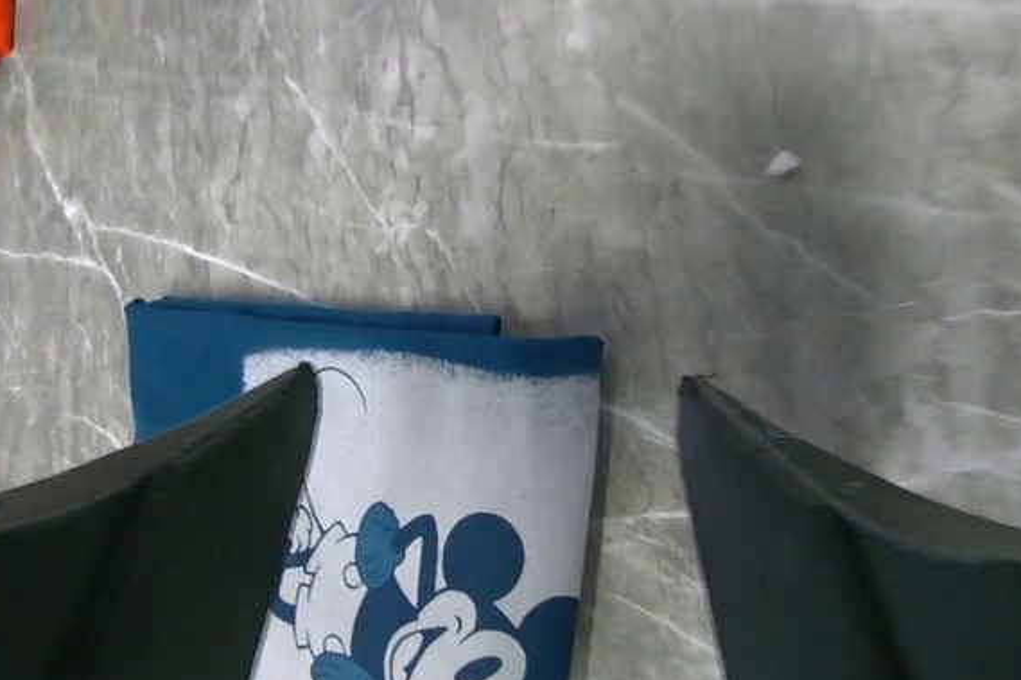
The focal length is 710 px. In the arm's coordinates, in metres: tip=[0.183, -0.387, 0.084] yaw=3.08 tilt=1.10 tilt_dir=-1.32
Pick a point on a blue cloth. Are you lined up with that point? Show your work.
Blue cloth: at (424, 610)
Going straight down, the gripper lands at: (624, 394)
Gap right in the picture ≈ -0.051 m
Gap up in the picture ≈ -0.063 m
Picture right, in the arm's axes = (cos(yaw), sin(yaw)) = (cos(3.08), sin(3.08)) = (-0.998, 0.062)
Picture up, in the arm's axes = (-sin(yaw), cos(yaw)) = (-0.062, -0.998)
Move = gap right * picture right + gap up * picture up = -0.051 * (-0.998, 0.062) + (-0.063) * (-0.062, -0.998) = (0.055, 0.060) m
Target = tip + move = (0.183, -0.387) + (0.055, 0.060) = (0.238, -0.327) m
Length of the move = sqrt(0.055^2 + 0.060^2) = 0.081 m
Lined up (within 0.02 m)? 0.081 >= 0.02, so no
